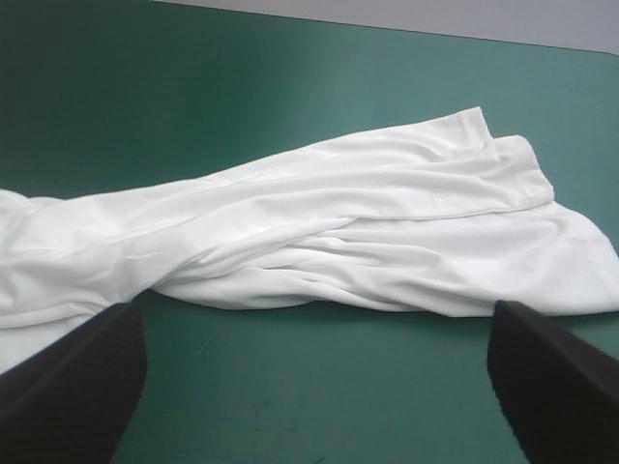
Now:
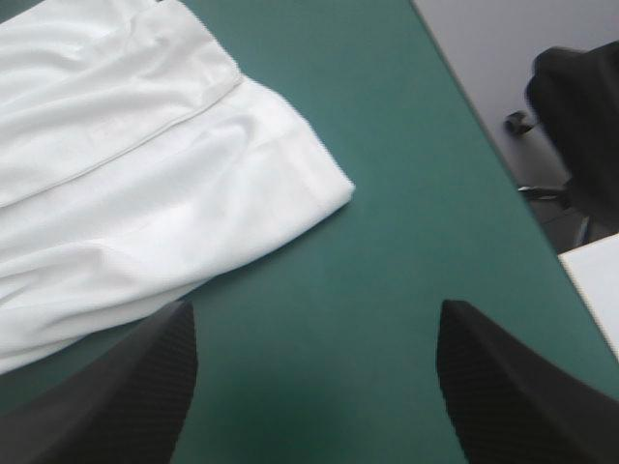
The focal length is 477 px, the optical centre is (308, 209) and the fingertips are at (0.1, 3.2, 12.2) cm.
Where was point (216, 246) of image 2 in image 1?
[523, 287]
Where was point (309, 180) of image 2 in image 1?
[604, 276]
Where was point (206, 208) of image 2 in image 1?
[514, 264]
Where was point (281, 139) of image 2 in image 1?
[587, 241]
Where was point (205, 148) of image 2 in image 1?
[518, 230]
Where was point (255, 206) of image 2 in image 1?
[558, 275]
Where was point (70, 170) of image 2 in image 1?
[417, 213]
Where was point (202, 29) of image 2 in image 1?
[534, 159]
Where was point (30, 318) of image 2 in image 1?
[385, 277]
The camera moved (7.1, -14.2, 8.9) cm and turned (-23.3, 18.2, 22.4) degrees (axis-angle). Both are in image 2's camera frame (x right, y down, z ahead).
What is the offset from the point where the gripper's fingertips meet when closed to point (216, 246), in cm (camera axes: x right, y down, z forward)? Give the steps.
Same point in image 1: (523, 287)
Lens distortion: small
Corrected for the turn = (523, 287) rotated by (23.3, -18.2, -22.4) degrees = (341, 38)
Disparity in y = 38 - 246 = -208 px
Pixels from centre = 38 - 209 = -171 px
Depth = (focal length · move down - pixels from centre · move ahead) / disparity = (477 · (-14.2) - (-171) · 8.9) / (-208) = (-6773.4 - (-1521.9)) / (-208) = -5251.5 / (-208) = 25.2 cm
Right of the camera = (x - centre x) · depth / focal length = (216 - 308) · 25.2 / 477 = -4.9 cm
Down from the camera = (y - centre y) · depth / focal length = (246 - 209) · 25.2 / 477 = 2.0 cm
Offset = (right, down, depth) - fingertips = (-4.9, 2.0, 25.2) - (0.1, 3.2, 12.2) = (-5.0, -1.2, 13.0) cm
Between the fingers? no
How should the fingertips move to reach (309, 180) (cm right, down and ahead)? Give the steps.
Same point in image 1: (604, 276)
Lens distortion: small
Corrected for the turn = (604, 276) rotated by (23.3, -18.2, -22.4) degrees = (404, 2)
Disparity in y = 2 - 180 = -178 px
Pixels from centre = 2 - 209 = -207 px
Depth = (focal length · move down - pixels from centre · move ahead) / disparity = (477 · (-14.2) - (-207) · 8.9) / (-178) = (-6773.4 - (-1842.3)) / (-178) = -4931.1 / (-178) = 27.7 cm
Right of the camera = (x - centre x) · depth / focal length = (309 - 308) · 27.7 / 477 = 0.1 cm
Down from the camera = (y - centre y) · depth / focal length = (180 - 209) · 27.7 / 477 = -1.7 cm
Offset = (right, down, depth) - fingertips = (0.1, -1.7, 27.7) - (0.1, 3.2, 12.2) = (0.0, -4.9, 15.5) cm
Between the fingers? no
